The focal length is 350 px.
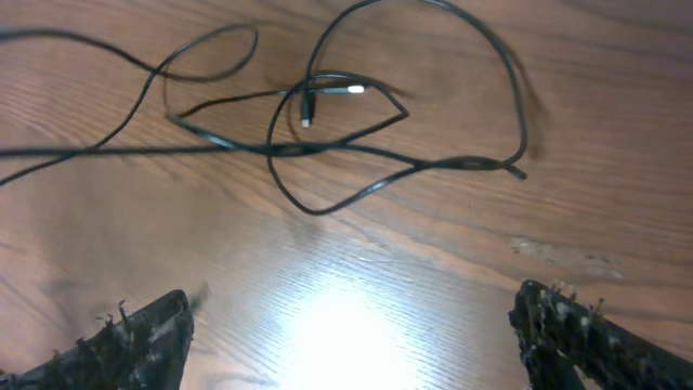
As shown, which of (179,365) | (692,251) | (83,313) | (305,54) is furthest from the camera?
(83,313)

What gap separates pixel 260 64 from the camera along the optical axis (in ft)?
1.291

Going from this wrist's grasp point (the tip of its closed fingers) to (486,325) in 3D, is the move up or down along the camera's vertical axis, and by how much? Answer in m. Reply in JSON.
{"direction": "down", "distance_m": 0.083}

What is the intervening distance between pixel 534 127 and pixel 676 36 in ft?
0.379

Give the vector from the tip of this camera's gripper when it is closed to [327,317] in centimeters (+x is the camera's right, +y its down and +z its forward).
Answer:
(-1.6, 9.4, 26.8)

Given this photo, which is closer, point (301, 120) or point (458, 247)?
point (458, 247)

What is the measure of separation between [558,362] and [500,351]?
275 mm

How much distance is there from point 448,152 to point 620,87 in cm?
14.1

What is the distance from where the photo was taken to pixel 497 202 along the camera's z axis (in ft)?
1.014

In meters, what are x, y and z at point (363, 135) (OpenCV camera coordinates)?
(0.020, -0.057, 0.352)

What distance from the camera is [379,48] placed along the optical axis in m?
0.347

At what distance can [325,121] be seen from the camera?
0.366 meters

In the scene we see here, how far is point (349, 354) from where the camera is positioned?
0.355m

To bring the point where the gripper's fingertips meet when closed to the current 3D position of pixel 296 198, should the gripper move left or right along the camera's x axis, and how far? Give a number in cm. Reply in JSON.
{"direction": "left", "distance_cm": 5.0}

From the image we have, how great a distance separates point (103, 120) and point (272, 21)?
281 mm

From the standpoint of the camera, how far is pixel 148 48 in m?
0.450

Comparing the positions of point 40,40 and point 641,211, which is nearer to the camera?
point 641,211

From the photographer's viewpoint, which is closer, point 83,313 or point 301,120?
point 301,120

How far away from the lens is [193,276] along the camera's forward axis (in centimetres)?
42.3

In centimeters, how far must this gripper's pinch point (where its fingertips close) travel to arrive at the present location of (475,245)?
25.1

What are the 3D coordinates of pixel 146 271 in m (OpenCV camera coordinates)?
(-0.253, 0.100, 0.449)

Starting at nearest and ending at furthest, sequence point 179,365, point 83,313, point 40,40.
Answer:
point 179,365
point 83,313
point 40,40

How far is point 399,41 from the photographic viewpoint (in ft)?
1.116

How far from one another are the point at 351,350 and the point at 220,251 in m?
0.185

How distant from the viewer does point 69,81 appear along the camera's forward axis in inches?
19.74

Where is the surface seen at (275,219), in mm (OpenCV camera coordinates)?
(-74, 28, 385)

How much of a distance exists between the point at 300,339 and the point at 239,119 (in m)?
0.253
